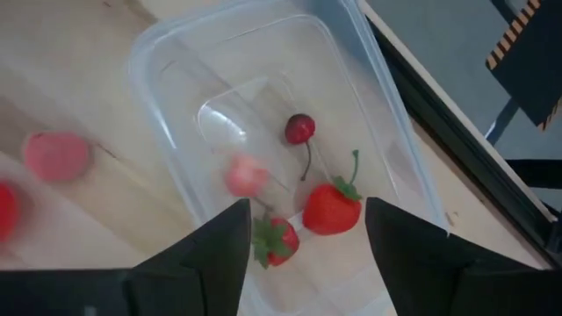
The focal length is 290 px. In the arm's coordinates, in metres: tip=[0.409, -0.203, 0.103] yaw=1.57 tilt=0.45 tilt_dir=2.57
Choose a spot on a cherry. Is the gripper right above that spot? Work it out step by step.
Cherry: pixel (299, 129)
Spot straight below the gripper: (257, 186)
Gap right in the picture ≈ 0.030 m
Gap up in the picture ≈ 0.043 m
Picture right, in the arm's axes = (cos(yaw), sin(yaw)) = (cos(1.57), sin(1.57)) = (0.001, 1.000)
Picture up, in the arm's axes = (-sin(yaw), cos(yaw)) = (-1.000, 0.001)
Move = gap right × picture right + gap up × picture up = 0.030 × (0.001, 1.000) + 0.043 × (-1.000, 0.001) = (-0.043, 0.030) m
Goal = tip + move = (0.409, -0.203) + (-0.043, 0.030) = (0.366, -0.173) m
Distance to move = √((-0.043)² + 0.030²) = 0.052 m
Lined up (within 0.02 m)? 0.052 ≥ 0.02, so no
